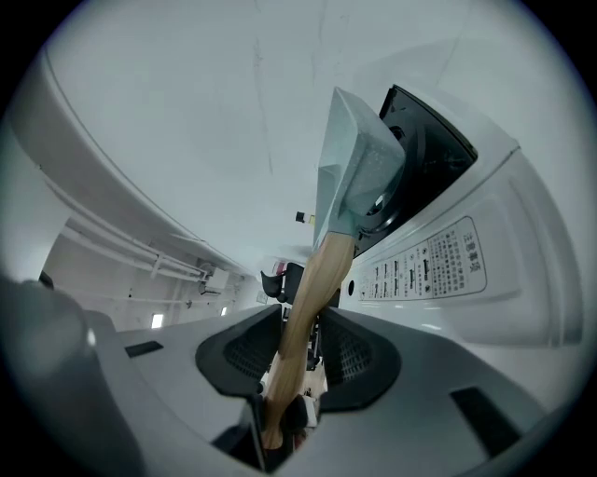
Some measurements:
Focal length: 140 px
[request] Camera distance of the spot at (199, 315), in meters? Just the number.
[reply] 3.423
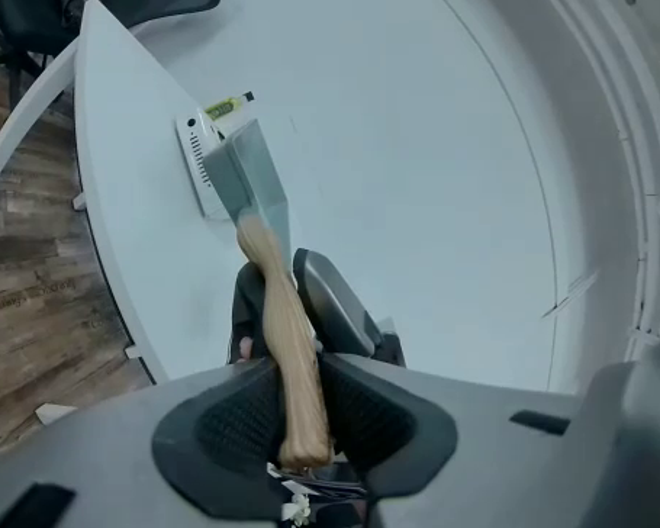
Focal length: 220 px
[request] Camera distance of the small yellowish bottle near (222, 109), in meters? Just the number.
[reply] 0.608
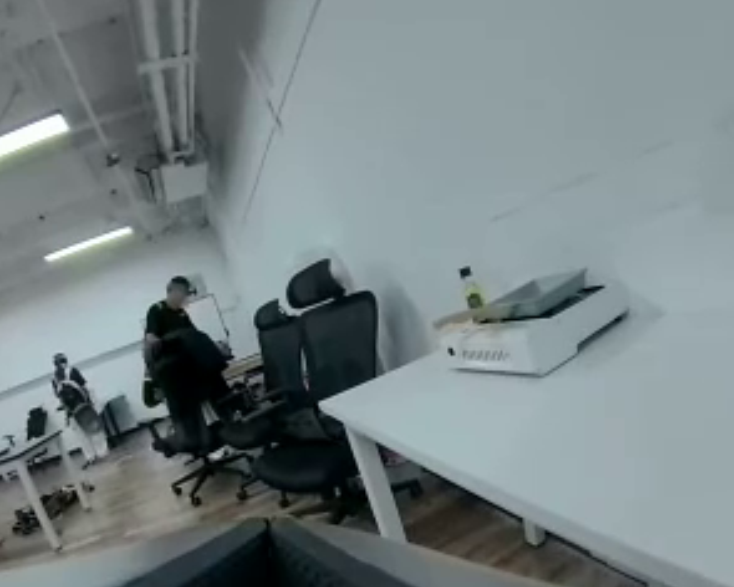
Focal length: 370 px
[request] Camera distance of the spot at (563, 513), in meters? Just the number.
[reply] 0.301
